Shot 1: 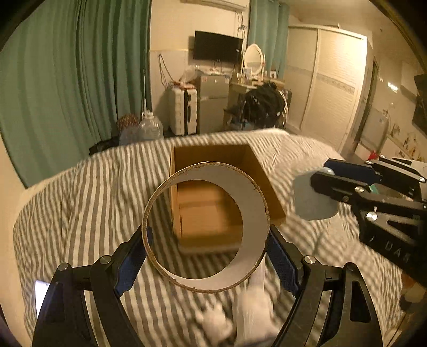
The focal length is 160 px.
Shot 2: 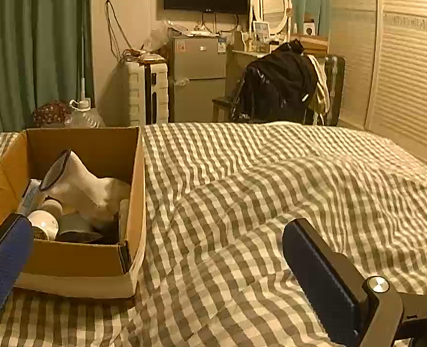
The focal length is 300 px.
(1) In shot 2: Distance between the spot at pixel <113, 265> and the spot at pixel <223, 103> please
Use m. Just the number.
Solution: 1.557
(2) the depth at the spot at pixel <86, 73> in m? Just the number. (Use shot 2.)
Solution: 2.105
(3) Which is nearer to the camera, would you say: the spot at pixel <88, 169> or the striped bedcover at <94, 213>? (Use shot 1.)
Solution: striped bedcover at <94, 213>
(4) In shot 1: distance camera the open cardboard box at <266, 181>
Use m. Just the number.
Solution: 0.314
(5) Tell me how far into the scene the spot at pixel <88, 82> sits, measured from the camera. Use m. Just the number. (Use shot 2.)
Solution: 2.142
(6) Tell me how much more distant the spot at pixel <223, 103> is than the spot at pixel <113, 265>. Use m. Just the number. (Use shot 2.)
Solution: 1.473
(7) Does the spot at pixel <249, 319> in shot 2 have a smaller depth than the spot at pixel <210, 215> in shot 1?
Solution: Yep.
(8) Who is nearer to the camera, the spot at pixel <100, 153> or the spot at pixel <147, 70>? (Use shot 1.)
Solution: spot at pixel <100, 153>
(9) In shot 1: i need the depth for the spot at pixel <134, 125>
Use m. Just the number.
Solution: 1.794
